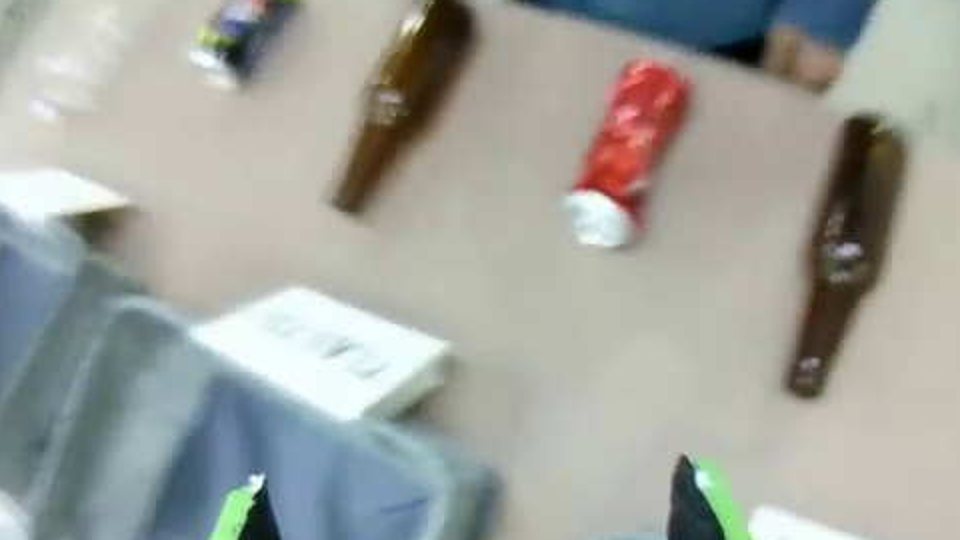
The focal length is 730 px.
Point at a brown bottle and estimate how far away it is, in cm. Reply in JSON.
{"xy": [419, 67], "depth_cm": 53.3}
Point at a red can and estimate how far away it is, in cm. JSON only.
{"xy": [651, 97], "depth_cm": 46.3}
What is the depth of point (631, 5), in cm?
57.1
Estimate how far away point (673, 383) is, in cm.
44.9
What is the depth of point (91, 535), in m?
0.507
